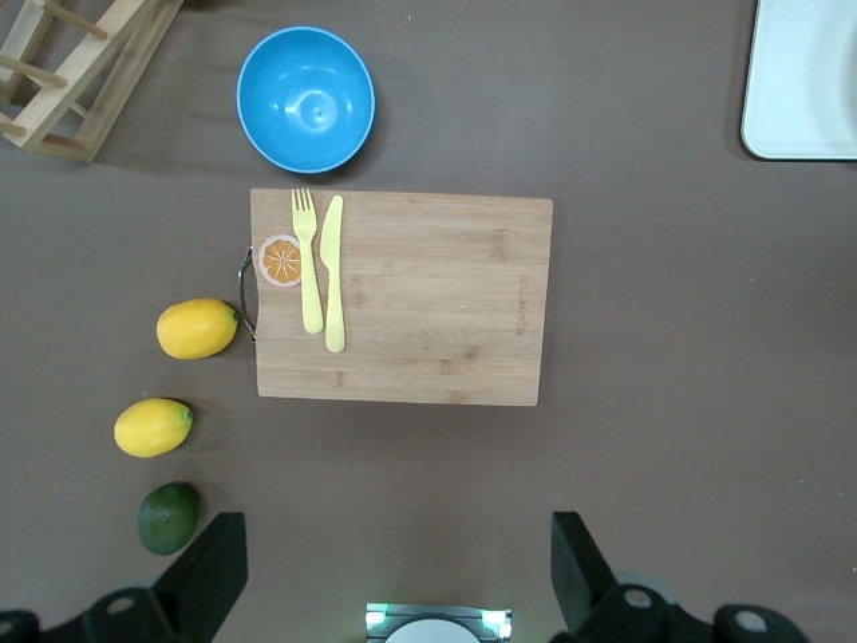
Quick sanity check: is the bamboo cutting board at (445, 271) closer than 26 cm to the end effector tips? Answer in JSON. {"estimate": false}
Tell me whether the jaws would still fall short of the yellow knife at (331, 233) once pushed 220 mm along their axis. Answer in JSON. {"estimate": true}
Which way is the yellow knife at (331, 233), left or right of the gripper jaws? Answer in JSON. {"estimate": "left"}
